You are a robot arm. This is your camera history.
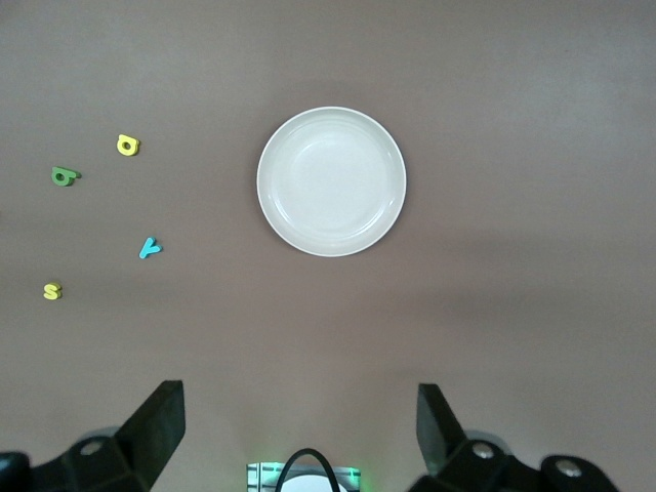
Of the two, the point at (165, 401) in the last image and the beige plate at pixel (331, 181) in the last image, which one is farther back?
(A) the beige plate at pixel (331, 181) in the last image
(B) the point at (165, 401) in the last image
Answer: A
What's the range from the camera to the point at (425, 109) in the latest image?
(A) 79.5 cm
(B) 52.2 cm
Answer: B
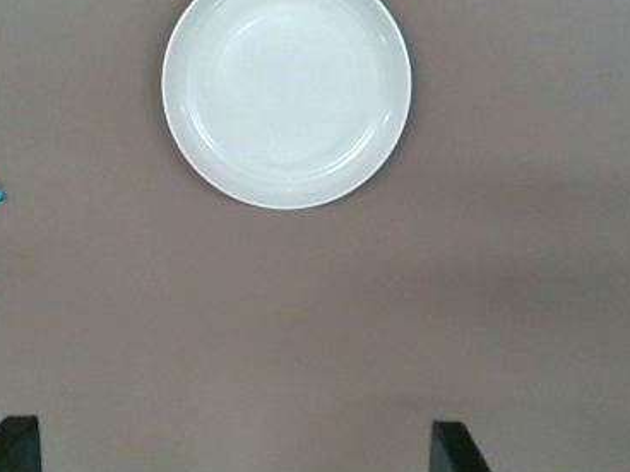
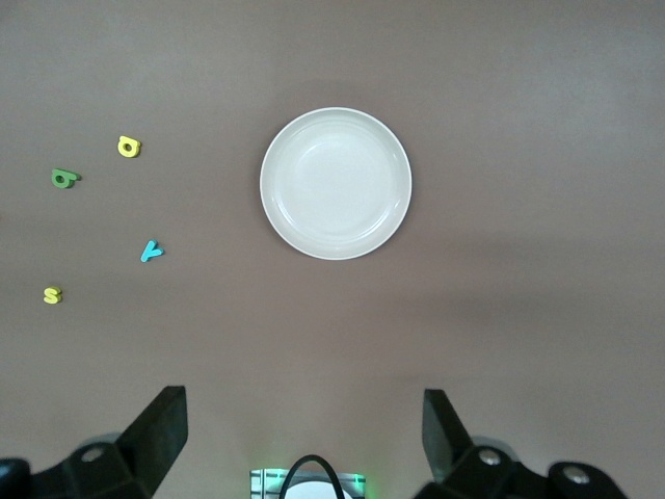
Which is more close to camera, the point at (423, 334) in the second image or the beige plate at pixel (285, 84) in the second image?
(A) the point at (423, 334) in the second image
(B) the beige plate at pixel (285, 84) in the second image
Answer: B
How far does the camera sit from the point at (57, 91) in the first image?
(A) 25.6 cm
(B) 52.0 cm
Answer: B
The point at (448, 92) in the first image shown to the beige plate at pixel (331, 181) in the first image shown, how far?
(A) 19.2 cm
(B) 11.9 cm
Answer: A
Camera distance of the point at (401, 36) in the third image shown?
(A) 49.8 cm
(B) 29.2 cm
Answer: A
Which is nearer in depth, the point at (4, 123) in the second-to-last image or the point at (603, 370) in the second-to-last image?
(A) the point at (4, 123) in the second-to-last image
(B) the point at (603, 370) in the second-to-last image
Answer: A
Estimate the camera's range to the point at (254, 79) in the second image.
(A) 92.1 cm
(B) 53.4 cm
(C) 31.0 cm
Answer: B
